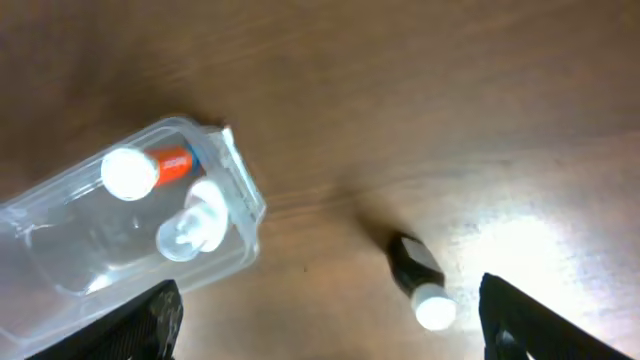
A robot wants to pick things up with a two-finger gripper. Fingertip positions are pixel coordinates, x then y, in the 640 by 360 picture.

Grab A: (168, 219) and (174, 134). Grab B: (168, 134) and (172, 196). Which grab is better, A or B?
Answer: B

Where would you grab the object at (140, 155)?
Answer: [[136, 130], [167, 201]]

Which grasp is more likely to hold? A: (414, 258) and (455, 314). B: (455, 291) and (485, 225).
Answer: A

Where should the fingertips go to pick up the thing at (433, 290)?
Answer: [[397, 306], [452, 269]]

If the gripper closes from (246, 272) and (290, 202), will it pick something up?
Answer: No

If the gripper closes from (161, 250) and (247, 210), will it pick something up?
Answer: Yes

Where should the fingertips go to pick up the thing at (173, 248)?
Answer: [[176, 194], [198, 258]]

